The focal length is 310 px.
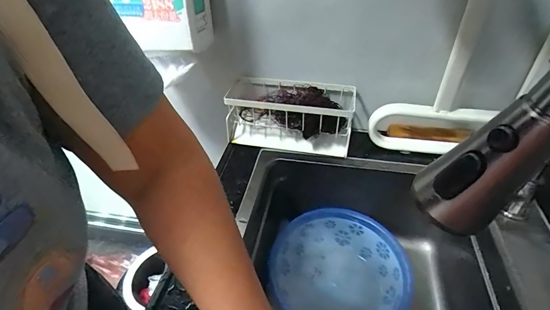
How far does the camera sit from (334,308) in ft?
1.829

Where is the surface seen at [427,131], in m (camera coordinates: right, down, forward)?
(0.281, -0.044, 0.576)

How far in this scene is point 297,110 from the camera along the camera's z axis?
53.6 centimetres

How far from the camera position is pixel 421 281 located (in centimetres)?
57.3

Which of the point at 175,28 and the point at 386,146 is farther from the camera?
the point at 386,146

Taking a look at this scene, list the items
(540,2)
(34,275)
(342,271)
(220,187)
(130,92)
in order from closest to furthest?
(34,275)
(130,92)
(220,187)
(540,2)
(342,271)

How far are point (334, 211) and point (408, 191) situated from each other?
14.2 cm

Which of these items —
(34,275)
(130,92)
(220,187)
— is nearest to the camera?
(34,275)

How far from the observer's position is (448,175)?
0.641 ft

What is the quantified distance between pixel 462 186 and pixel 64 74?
0.245m

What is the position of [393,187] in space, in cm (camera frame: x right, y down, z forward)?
(21.4, 5.9, 56.5)

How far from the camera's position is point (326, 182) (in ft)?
1.978

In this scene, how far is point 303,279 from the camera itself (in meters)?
0.598

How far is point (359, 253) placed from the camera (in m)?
0.635

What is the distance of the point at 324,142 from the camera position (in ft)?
1.936

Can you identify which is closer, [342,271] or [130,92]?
[130,92]

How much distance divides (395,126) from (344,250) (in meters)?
0.271

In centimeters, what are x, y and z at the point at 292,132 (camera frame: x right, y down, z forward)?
(3.3, -4.3, 59.5)

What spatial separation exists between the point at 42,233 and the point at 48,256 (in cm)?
1.5

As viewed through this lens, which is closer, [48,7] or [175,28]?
[48,7]

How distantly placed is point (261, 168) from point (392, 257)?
0.960 ft

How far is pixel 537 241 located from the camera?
42.4 centimetres

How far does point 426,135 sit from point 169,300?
0.509 metres
